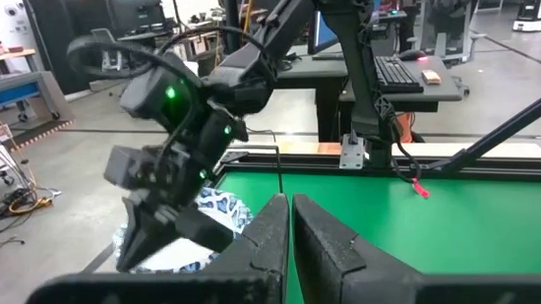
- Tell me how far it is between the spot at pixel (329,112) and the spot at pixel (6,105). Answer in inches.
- About 196.6 inches.
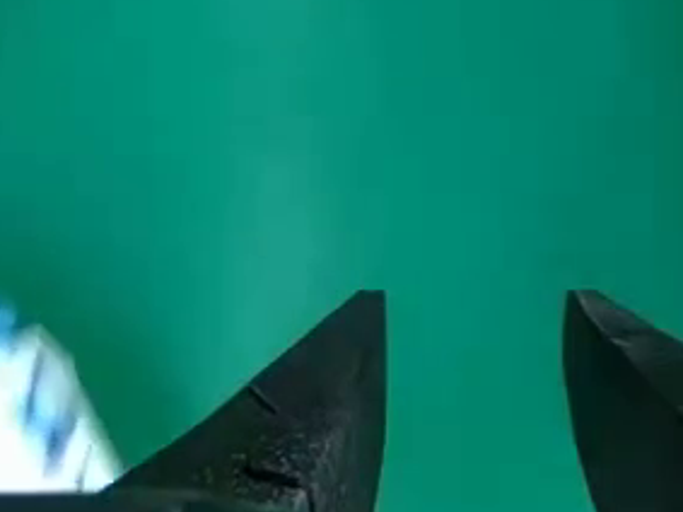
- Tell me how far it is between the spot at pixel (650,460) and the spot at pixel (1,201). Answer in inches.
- About 8.9 inches.
